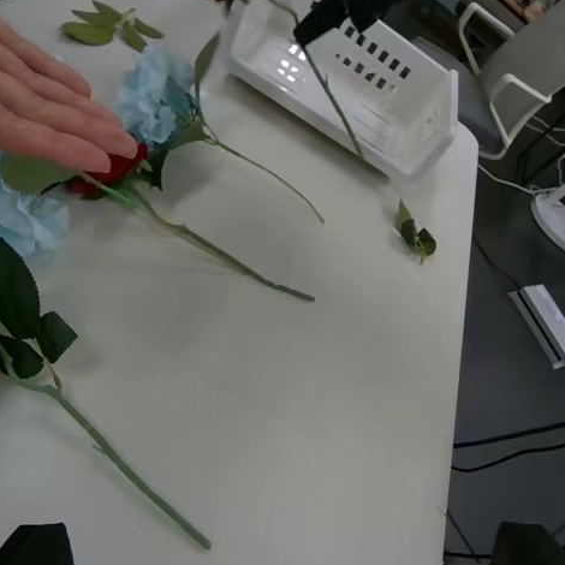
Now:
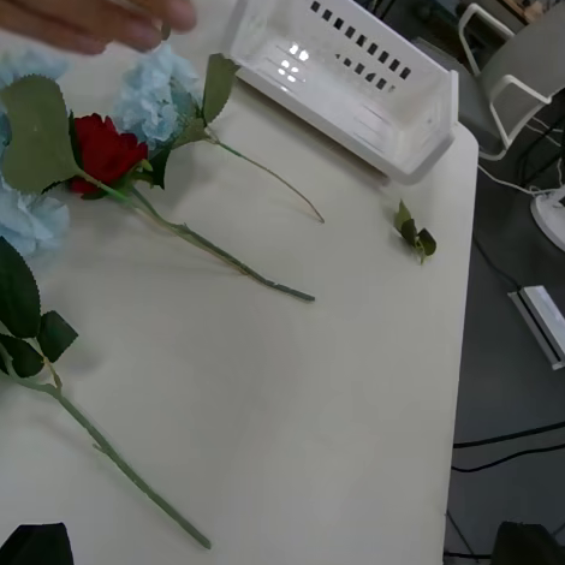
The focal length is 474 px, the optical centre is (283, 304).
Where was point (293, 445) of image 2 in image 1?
[293, 445]
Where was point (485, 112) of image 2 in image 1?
[485, 111]
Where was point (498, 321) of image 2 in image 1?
[498, 320]
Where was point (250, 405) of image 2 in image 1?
[250, 406]
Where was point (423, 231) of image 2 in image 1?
[423, 231]
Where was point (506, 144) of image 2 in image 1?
[506, 144]
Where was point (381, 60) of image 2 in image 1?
[381, 60]
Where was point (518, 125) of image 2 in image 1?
[518, 124]
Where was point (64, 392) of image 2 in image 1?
[64, 393]
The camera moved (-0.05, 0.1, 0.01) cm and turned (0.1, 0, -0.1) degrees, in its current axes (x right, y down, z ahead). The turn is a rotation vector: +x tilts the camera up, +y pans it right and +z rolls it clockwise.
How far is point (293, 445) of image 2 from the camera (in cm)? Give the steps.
Same point in image 1: (293, 445)
Lens distortion: small
Corrected for the turn = (293, 445) rotated by (-0.1, 0, 0.1) degrees = (293, 446)
Parallax in y = 446 − 445 = 1 px, too small to triangulate
Depth by eye ≈ 44.1 cm
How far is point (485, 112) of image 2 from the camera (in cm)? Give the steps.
Same point in image 1: (485, 111)
Lens distortion: small
Corrected for the turn = (485, 111) rotated by (-0.1, 0, 0.1) degrees = (485, 112)
Parallax in x = 485 − 485 = 0 px, too small to triangulate
Depth by eye ≈ 188.7 cm
